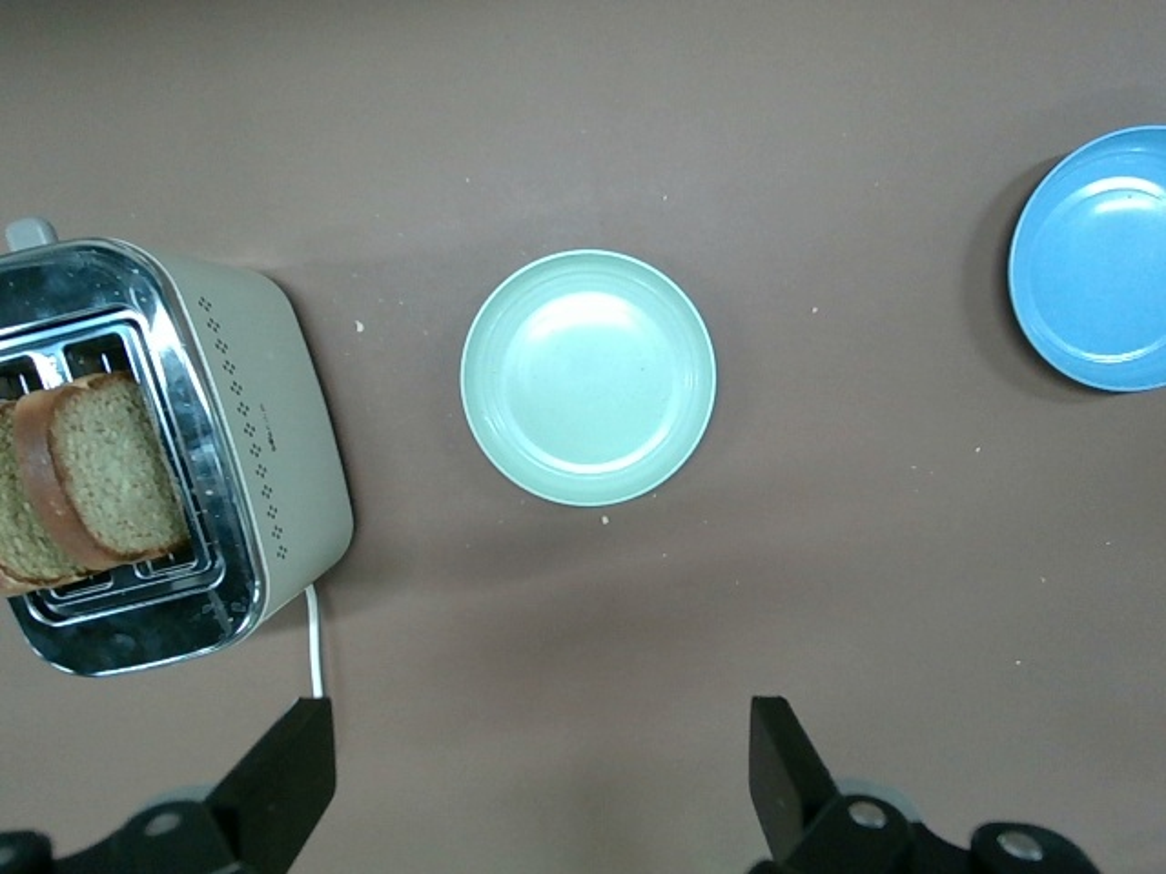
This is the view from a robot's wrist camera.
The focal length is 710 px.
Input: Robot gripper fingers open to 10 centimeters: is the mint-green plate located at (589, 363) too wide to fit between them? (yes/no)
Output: yes
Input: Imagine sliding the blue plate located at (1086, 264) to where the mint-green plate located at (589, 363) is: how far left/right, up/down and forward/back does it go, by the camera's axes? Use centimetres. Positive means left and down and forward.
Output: +38.7, +7.5, +1.8
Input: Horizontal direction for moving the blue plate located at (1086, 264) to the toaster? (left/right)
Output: left
